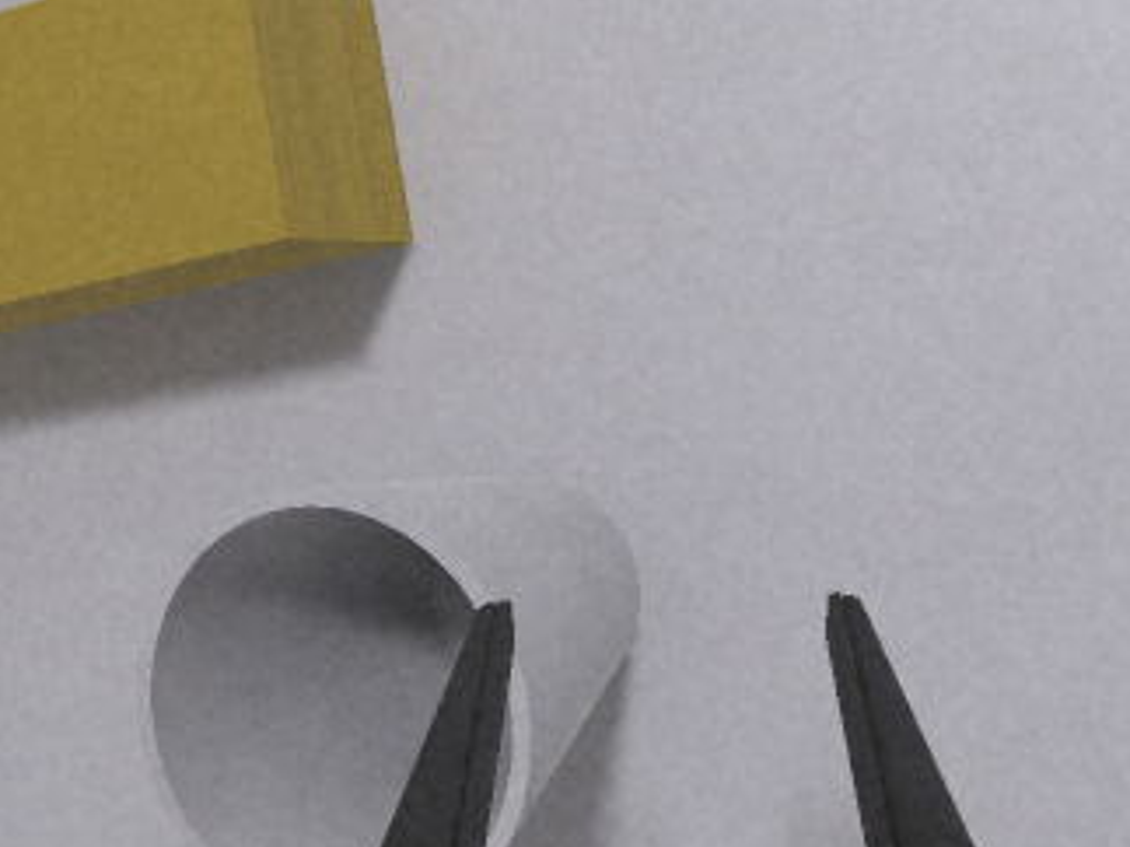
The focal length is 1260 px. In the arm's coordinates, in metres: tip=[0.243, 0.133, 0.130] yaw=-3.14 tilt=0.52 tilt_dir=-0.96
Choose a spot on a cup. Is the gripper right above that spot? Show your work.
Cup: pixel (358, 663)
Where the gripper would land: (855, 455)
Offset right in the image: about -0.097 m
Offset up in the image: about -0.040 m
Image right, in the arm's axes = (cos(yaw), sin(yaw)) = (cos(-3.14), sin(-3.14)) = (-1.000, -0.002)
Image up, in the arm's axes = (-sin(yaw), cos(yaw)) = (0.002, -1.000)
Move = offset right * image right + offset up * image up = -0.097 * (-1.000, -0.002) + (-0.040) * (0.002, -1.000) = (0.097, 0.040) m
New position = tip + move = (0.243, 0.133) + (0.097, 0.040) = (0.340, 0.173) m
Distance to move = sqrt(0.097^2 + 0.040^2) = 0.105 m
Lined up (within 0.02 m)? 0.105 >= 0.02, so no
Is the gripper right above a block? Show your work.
Block: pixel (40, 166)
Where the gripper would land: (855, 455)
Offset right in the image: about -0.158 m
Offset up in the image: about 0.062 m
Image right, in the arm's axes = (cos(yaw), sin(yaw)) = (cos(-3.14), sin(-3.14)) = (-1.000, -0.002)
Image up, in the arm's axes = (-sin(yaw), cos(yaw)) = (0.002, -1.000)
Move = offset right * image right + offset up * image up = -0.158 * (-1.000, -0.002) + 0.062 * (0.002, -1.000) = (0.158, -0.062) m
New position = tip + move = (0.243, 0.133) + (0.158, -0.062) = (0.401, 0.071) m
Distance to move = sqrt(0.158^2 + (-0.062)^2) = 0.170 m
Lined up (within 0.02 m)? 0.170 >= 0.02, so no
